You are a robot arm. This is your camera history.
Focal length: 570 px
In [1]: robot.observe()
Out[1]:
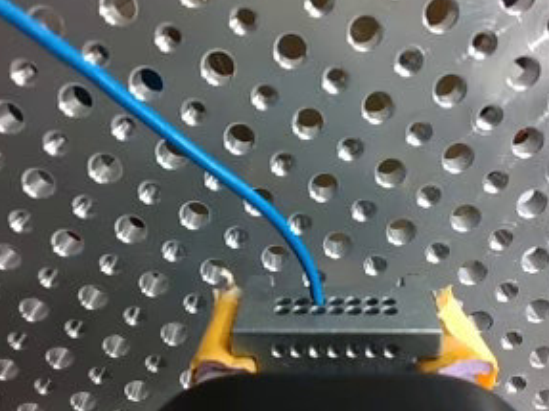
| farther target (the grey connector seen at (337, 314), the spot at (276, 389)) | grey connector seen at (337, 314) |
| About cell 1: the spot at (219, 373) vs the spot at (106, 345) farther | spot at (106, 345) |
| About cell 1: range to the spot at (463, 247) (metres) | 0.177 |
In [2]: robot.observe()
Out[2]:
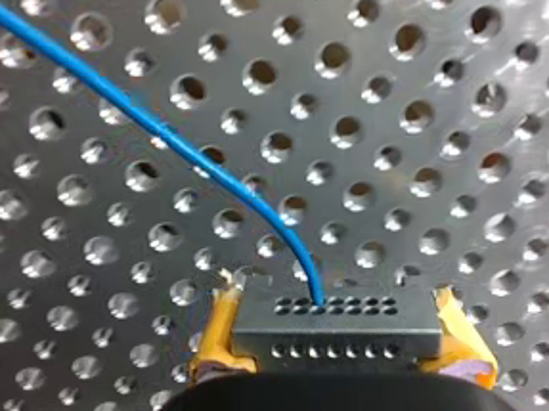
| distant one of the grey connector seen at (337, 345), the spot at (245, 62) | spot at (245, 62) |
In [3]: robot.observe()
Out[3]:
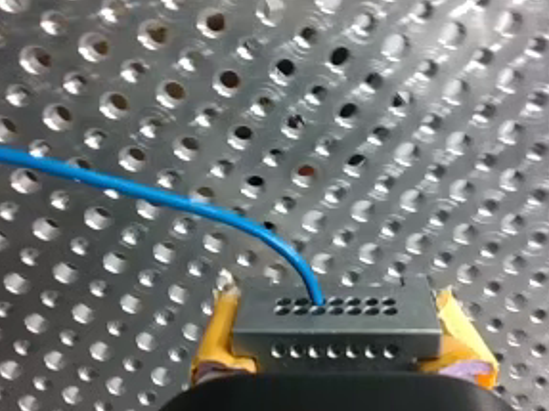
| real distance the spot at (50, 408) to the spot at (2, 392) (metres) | 0.021 |
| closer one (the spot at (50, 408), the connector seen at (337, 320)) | connector seen at (337, 320) |
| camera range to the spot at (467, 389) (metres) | 0.078 |
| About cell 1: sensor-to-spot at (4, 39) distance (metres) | 0.158 |
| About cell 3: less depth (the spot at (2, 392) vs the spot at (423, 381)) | spot at (423, 381) |
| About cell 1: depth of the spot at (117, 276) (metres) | 0.186 |
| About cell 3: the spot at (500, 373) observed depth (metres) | 0.264 |
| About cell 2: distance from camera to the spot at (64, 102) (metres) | 0.164 |
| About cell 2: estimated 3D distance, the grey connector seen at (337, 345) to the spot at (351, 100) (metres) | 0.074 |
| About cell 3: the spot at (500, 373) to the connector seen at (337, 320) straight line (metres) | 0.186 |
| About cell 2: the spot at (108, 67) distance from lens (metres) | 0.160 |
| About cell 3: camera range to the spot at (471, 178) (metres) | 0.222 |
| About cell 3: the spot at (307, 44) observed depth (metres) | 0.202 |
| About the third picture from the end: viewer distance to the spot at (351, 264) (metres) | 0.182 |
